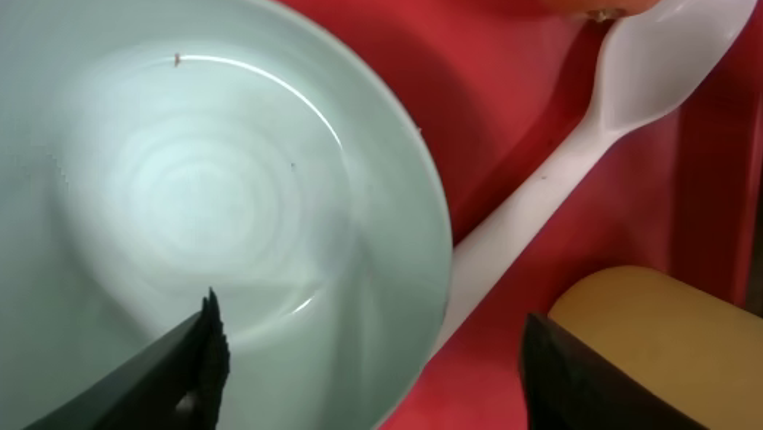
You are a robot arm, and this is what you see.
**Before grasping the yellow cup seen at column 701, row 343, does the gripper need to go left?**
No

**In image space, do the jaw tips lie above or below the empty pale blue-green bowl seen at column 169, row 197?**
Below

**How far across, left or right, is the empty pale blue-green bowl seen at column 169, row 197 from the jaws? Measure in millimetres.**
Left 58 millimetres

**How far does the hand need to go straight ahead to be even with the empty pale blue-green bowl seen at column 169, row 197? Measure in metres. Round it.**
Approximately 0.05 metres

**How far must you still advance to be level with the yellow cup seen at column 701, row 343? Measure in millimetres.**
Approximately 13 millimetres

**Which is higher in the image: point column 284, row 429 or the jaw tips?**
The jaw tips

